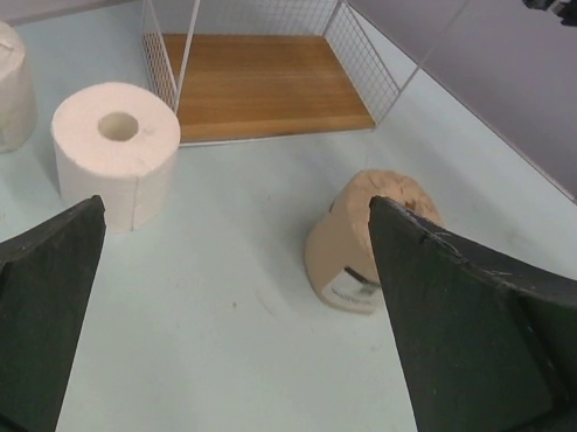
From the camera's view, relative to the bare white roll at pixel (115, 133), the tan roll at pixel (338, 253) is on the right.
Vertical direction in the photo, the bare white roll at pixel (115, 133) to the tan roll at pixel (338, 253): down.
